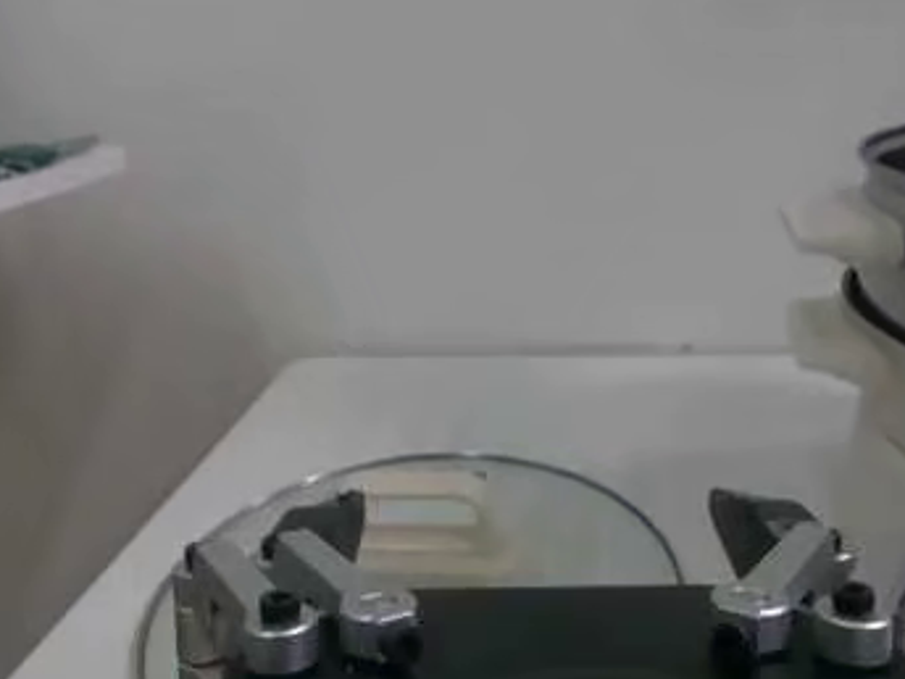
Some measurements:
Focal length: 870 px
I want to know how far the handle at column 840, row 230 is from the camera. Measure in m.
Roughly 0.382 m from the viewpoint.

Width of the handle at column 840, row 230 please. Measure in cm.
4.9 cm wide.

